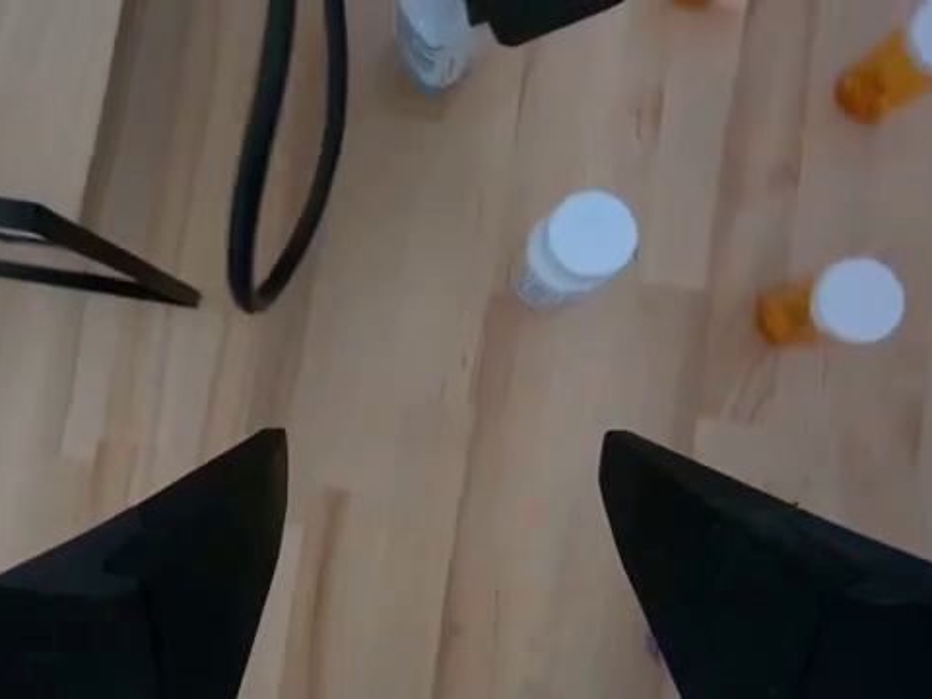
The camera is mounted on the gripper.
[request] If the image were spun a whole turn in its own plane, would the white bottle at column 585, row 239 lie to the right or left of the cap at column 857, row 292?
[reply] left
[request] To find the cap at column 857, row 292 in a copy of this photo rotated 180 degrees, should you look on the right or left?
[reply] left
